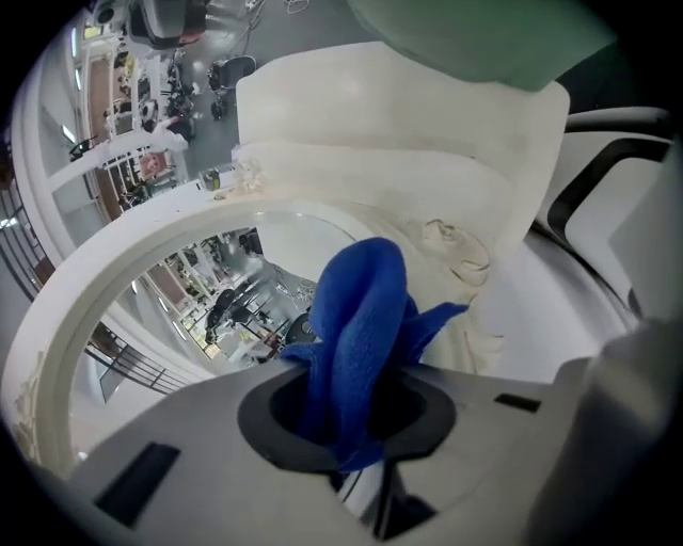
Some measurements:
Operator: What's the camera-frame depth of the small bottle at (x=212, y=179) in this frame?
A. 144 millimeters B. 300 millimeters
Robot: B
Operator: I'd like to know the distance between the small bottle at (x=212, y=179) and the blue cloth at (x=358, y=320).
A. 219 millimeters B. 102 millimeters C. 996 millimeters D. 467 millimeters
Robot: D
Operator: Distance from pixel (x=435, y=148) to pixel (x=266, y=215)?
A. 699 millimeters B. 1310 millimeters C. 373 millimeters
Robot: C
